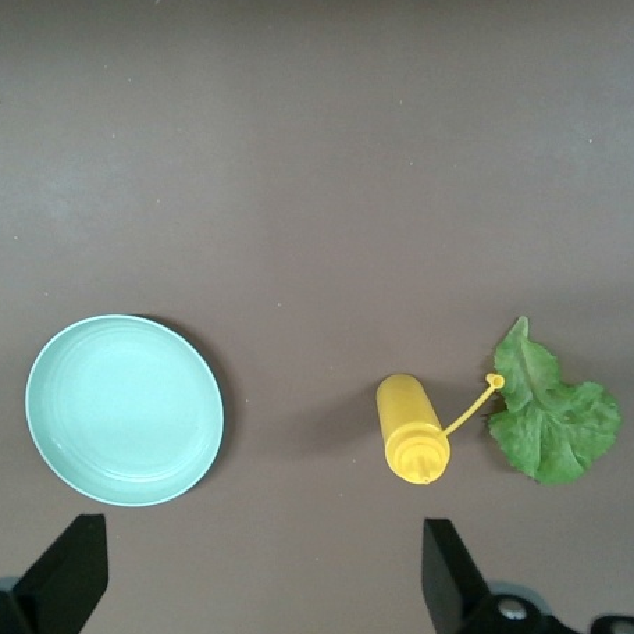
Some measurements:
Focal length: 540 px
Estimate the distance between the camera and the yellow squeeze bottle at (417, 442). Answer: 38.6 centimetres
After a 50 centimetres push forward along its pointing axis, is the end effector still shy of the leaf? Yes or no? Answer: no
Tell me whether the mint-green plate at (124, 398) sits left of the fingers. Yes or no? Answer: yes
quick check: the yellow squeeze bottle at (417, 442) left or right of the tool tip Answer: right
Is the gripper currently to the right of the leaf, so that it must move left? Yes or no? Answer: no
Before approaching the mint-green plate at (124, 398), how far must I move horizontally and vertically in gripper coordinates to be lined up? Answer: left by 16.8 centimetres, down by 4.8 centimetres
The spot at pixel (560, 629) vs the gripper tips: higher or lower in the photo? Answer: lower
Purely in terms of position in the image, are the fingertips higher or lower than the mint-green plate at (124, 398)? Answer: lower
